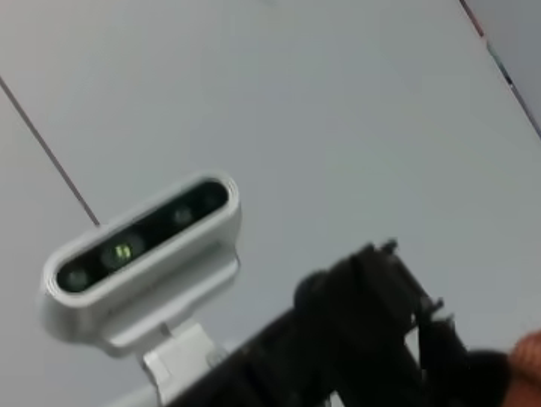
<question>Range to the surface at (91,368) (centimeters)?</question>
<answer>88.0 centimeters.</answer>
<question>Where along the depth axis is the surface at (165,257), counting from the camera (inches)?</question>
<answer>16.7 inches.</answer>
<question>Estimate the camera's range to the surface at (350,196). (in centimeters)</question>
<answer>92.5 centimeters.</answer>
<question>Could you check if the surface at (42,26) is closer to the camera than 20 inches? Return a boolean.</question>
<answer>False</answer>
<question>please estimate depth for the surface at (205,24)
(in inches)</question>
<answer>34.9 inches.</answer>
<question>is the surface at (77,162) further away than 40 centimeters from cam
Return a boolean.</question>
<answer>True</answer>
